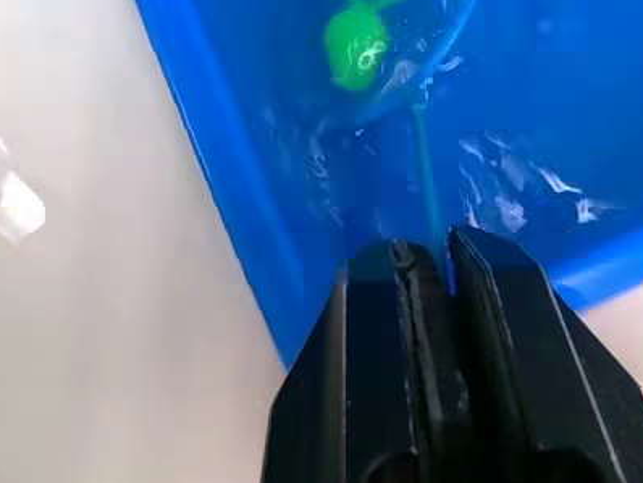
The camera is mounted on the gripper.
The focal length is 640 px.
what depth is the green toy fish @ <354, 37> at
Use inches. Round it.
around 6in

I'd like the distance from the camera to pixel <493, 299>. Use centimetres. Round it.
around 7cm

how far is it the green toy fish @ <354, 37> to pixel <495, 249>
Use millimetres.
around 94mm

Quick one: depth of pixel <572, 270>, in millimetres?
around 105mm

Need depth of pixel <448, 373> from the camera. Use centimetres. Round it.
around 6cm

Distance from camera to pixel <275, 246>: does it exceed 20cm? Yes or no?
no

